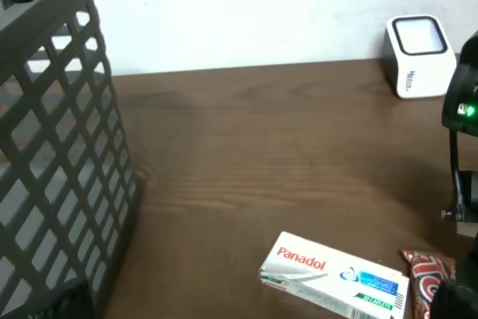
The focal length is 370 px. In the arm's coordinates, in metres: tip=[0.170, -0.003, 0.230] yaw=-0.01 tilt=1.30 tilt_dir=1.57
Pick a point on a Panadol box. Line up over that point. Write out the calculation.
Panadol box: pixel (348, 285)
Where the gripper would land: below the picture
Error right in the picture ≈ 0.066 m
Error up in the picture ≈ 0.129 m
Picture right, in the arm's axes = (cos(yaw), sin(yaw)) = (cos(-0.01), sin(-0.01)) = (1.000, -0.010)
Picture up, in the arm's axes = (-sin(yaw), cos(yaw)) = (0.010, 1.000)
Move = error right * picture right + error up * picture up = 0.066 * (1.000, -0.010) + 0.129 * (0.010, 1.000) = (0.067, 0.128) m
Goal = tip + move = (0.170, -0.003) + (0.067, 0.128) = (0.237, 0.125) m
Distance to move = sqrt(0.067^2 + 0.128^2) = 0.144 m
Lined up already (within 0.02 m)? 0.144 >= 0.02, so no
